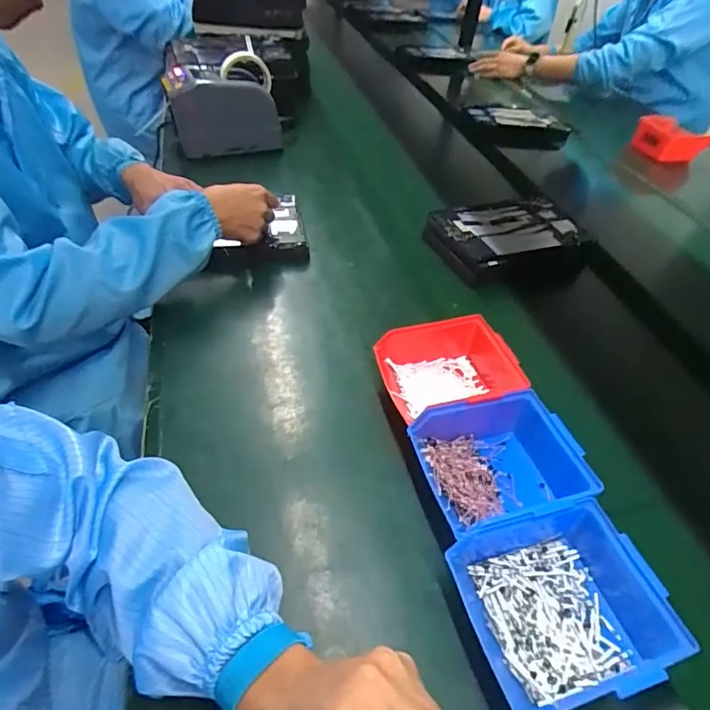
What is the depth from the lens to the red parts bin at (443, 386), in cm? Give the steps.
Opposite edges: (383, 383), (509, 346)
Physical size across the view ≈ 15.0 cm
Size in pixels = √((509 - 383)² + (383 - 346)²) = 131 px
Focal length ≈ 480 px
Depth = focal length × physical size / size in pixels = 480 × 15.0 / 131 = 55.0 cm
